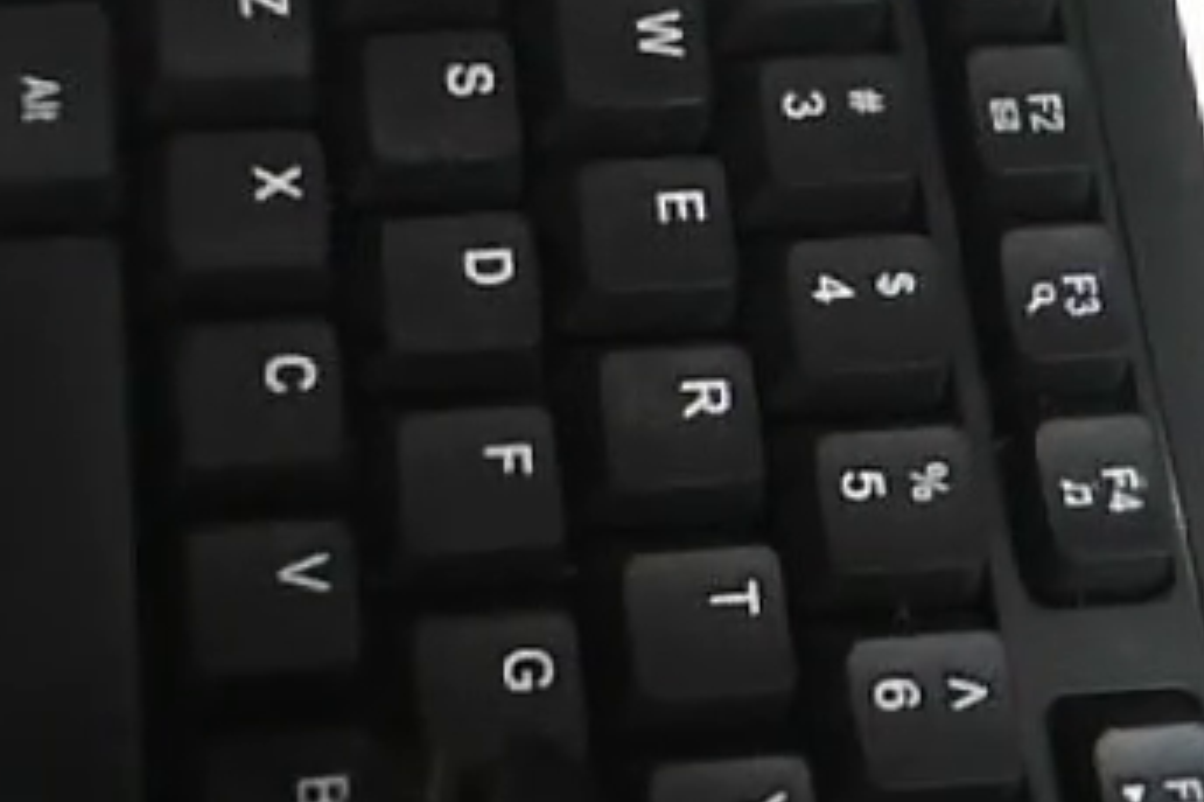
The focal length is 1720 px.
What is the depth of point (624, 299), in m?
0.161
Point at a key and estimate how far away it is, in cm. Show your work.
Location: (22, 71)
Endpoints: (24, 8), (24, 225)
Apparent span = 225 - 8 = 217 px
Real span ≈ 2.1 cm
Depth = focal length · real span / apparent span = 1720 · 2.1 / 217 = 16.6 cm
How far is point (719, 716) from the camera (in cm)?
15.2
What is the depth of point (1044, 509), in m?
0.158
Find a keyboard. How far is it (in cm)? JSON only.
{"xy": [460, 229], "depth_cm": 16.1}
